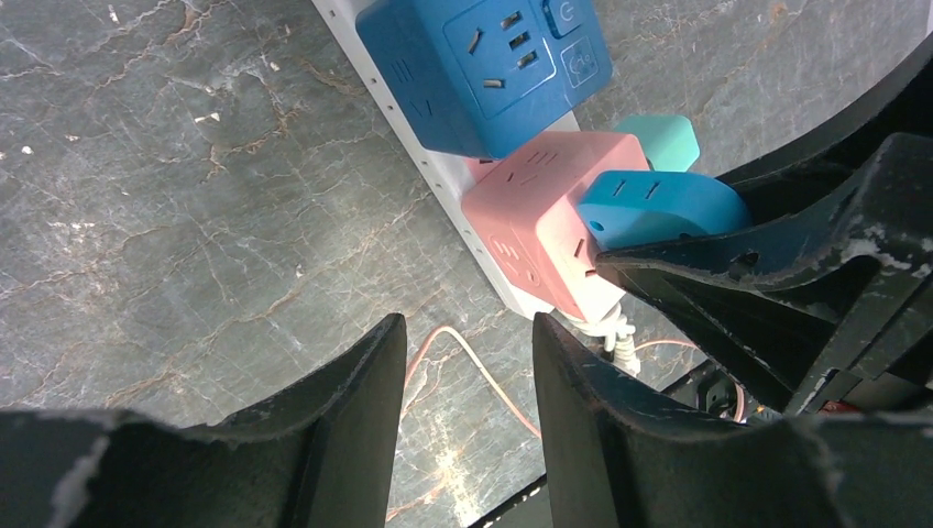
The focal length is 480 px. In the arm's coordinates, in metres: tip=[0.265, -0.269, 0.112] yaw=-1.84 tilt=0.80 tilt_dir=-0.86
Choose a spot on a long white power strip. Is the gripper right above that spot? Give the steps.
Long white power strip: at (445, 169)
Where the gripper would land: (366, 259)
Offset right in the image ≈ 0.030 m
Offset up in the image ≈ 0.044 m
Image right, in the arm's axes = (cos(yaw), sin(yaw)) = (cos(-1.84), sin(-1.84)) = (-0.266, -0.964)
Image up, in the arm's axes = (-sin(yaw), cos(yaw)) = (0.964, -0.266)
Move = offset right × image right + offset up × image up = 0.030 × (-0.266, -0.964) + 0.044 × (0.964, -0.266) = (0.034, -0.041) m
New position = tip + move = (0.265, -0.269) + (0.034, -0.041) = (0.299, -0.310) m
Distance to move = √(0.034² + (-0.041)²) = 0.053 m
Lined up (within 0.02 m)? 0.053 ≥ 0.02, so no
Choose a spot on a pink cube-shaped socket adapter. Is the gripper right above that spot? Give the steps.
Pink cube-shaped socket adapter: at (519, 209)
Where the gripper would land: (366, 259)
Offset right in the image ≈ 0.039 m
Offset up in the image ≈ 0.031 m
Image right, in the arm's axes = (cos(yaw), sin(yaw)) = (cos(-1.84), sin(-1.84)) = (-0.266, -0.964)
Image up, in the arm's axes = (-sin(yaw), cos(yaw)) = (0.964, -0.266)
Move = offset right × image right + offset up × image up = 0.039 × (-0.266, -0.964) + 0.031 × (0.964, -0.266) = (0.020, -0.046) m
New position = tip + move = (0.265, -0.269) + (0.020, -0.046) = (0.285, -0.315) m
Distance to move = √(0.020² + (-0.046)²) = 0.050 m
Lined up (within 0.02 m)? 0.050 ≥ 0.02, so no
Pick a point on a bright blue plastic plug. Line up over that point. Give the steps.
Bright blue plastic plug: at (639, 208)
Where the gripper would land: (366, 259)
Offset right in the image ≈ 0.047 m
Offset up in the image ≈ 0.036 m
Image right, in the arm's axes = (cos(yaw), sin(yaw)) = (cos(-1.84), sin(-1.84)) = (-0.266, -0.964)
Image up, in the arm's axes = (-sin(yaw), cos(yaw)) = (0.964, -0.266)
Move = offset right × image right + offset up × image up = 0.047 × (-0.266, -0.964) + 0.036 × (0.964, -0.266) = (0.022, -0.055) m
New position = tip + move = (0.265, -0.269) + (0.022, -0.055) = (0.287, -0.324) m
Distance to move = √(0.022² + (-0.055)²) = 0.059 m
Lined up before moving (within 0.02 m)? 0.059 ≥ 0.02, so no
